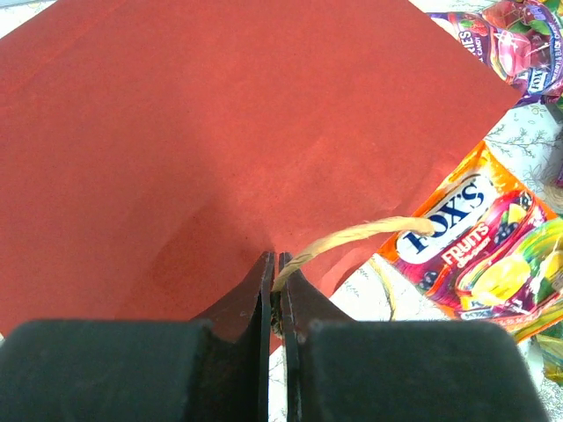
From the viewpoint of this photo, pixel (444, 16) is 35.4 cm away.
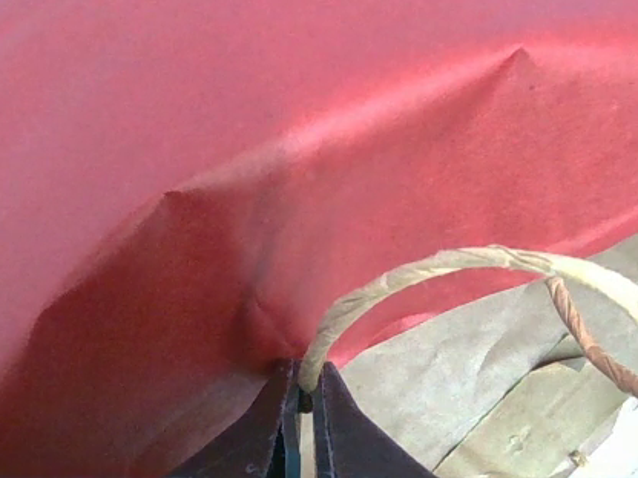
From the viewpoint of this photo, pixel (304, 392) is 12.7 cm away.
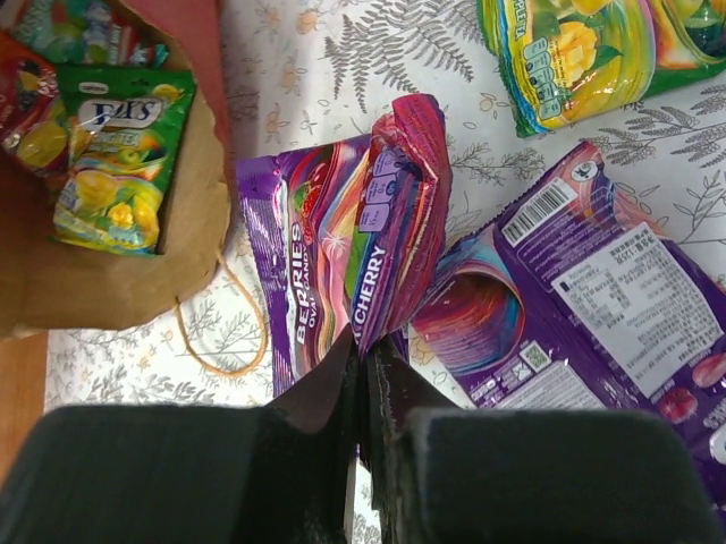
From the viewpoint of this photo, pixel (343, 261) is 15.1 cm away.
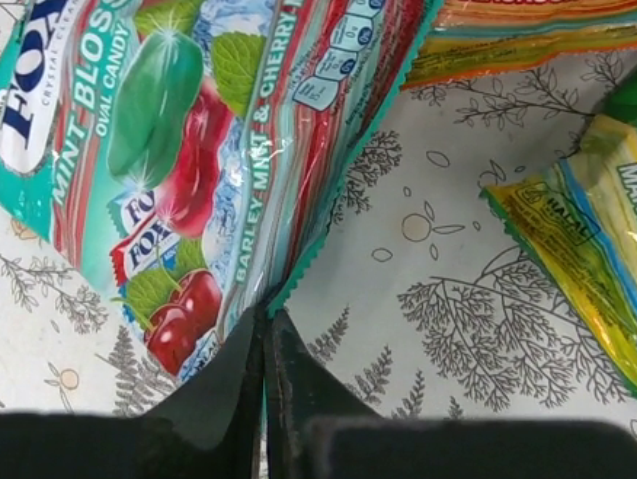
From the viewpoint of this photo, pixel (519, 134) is 17.8 cm away.
